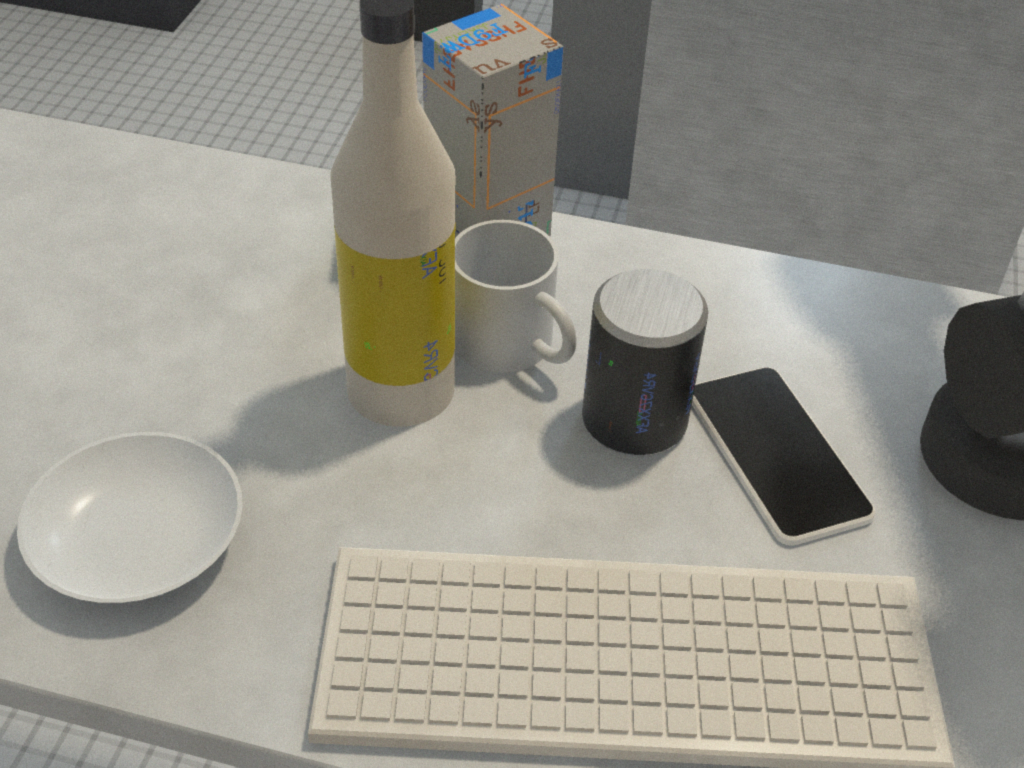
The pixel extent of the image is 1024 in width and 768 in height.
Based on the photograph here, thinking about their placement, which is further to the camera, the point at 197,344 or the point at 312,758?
the point at 197,344

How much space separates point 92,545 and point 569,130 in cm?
187.0

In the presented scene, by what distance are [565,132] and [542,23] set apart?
0.65 metres

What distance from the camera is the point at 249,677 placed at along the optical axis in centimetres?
77.4

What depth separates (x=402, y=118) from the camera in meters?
0.77

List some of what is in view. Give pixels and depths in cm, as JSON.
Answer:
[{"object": "keyboard", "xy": [627, 662], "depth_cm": 77.3}, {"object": "can", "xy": [643, 361], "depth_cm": 83.8}]

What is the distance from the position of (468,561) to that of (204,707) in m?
0.18

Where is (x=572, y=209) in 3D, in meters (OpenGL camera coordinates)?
(0.119, 0.344, -2.621)

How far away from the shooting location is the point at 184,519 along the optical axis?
0.85 m

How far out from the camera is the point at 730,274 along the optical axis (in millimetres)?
1044

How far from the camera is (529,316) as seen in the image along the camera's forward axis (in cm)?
92.6

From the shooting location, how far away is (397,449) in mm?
903

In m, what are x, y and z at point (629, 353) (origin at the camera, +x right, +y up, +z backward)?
(0.074, 0.019, -0.836)

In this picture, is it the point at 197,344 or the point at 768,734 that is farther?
the point at 197,344

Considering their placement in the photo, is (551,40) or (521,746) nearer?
(521,746)

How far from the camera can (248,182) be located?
3.631 feet

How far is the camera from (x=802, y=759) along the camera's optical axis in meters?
0.73

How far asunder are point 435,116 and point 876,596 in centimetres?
44.0
